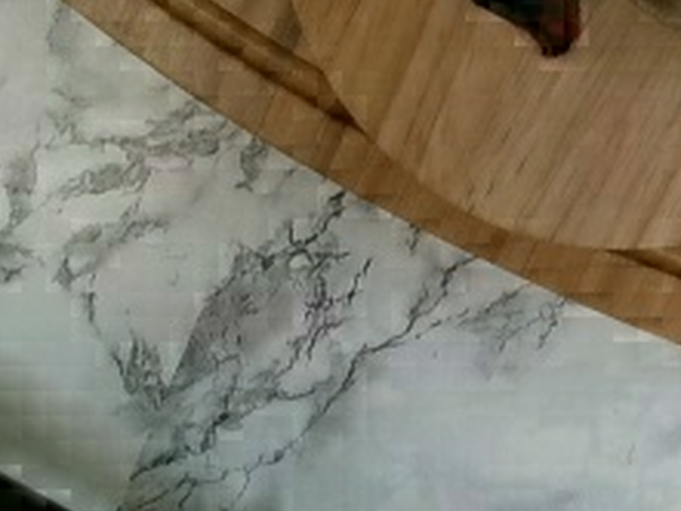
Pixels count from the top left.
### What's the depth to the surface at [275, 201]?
about 280 mm

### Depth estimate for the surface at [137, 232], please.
about 294 mm

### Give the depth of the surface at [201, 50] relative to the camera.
about 264 mm

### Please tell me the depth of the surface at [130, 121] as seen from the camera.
about 290 mm

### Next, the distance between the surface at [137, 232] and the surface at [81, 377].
about 48 mm

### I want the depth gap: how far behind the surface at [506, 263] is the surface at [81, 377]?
about 60 mm

